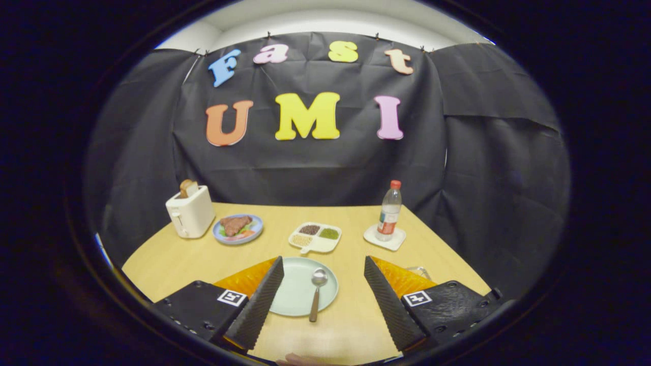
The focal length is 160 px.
- Distance of the point at <256, 243> from the lens?
- around 47.4 centimeters
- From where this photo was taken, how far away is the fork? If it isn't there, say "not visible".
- not visible
- Where in the image do you see the spoon, and how far from the camera (in cm)? If it isn't there, say "not visible".
- <316, 294>, 28.2 centimeters
- What is the distance between the camera and the bottle? If it isn't there, say "not visible".
- around 47.7 centimeters
- Find the pale green plate. Give the pixel, then the depth in cm. If it isn't there, say "not visible".
- <295, 297>, 27.3 centimeters
- What's the distance between the white divided dish at <316, 237> and the point at <407, 276>? If it isn't there, say "not visible".
- around 44.9 centimeters
- Is it the point at <450, 215> or the point at <191, 216> that's closer to the camera?
- the point at <191, 216>
